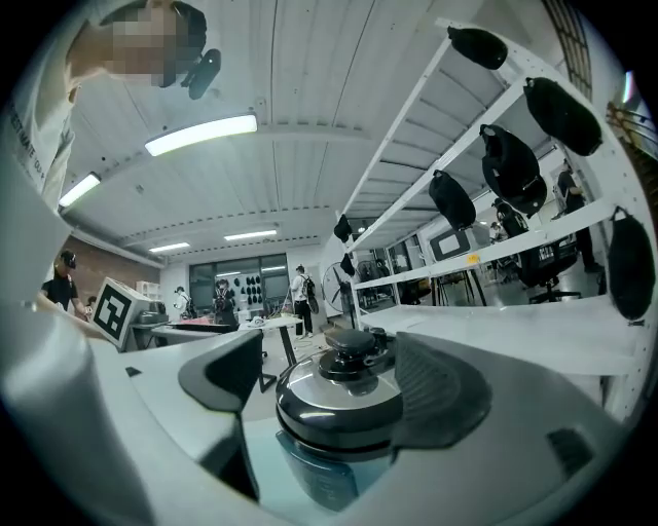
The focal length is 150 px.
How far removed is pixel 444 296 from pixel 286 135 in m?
3.674

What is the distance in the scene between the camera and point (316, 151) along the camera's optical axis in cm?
197.6

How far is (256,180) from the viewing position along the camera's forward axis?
228.4 centimetres

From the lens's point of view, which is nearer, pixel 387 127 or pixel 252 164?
pixel 387 127

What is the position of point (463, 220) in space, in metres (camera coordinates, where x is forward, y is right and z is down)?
(0.482, 0.535, -0.149)

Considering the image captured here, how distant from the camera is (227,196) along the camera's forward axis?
8.093ft

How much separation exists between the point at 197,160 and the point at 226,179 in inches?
21.50

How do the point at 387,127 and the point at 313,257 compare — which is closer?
the point at 387,127

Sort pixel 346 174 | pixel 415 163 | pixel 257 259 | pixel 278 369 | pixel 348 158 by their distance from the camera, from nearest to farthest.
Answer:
1. pixel 415 163
2. pixel 278 369
3. pixel 348 158
4. pixel 346 174
5. pixel 257 259

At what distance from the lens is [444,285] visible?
263.2 centimetres

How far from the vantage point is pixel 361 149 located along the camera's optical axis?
6.600ft

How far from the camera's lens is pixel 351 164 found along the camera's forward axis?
7.598 feet

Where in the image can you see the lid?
(339, 397)

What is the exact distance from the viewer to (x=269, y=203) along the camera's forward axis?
2996 mm

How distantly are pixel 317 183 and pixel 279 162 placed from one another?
0.830m

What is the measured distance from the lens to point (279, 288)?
4.483 meters

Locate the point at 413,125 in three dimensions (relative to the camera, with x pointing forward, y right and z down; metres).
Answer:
(0.724, 0.553, -0.837)

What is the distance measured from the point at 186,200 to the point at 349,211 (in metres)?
2.893
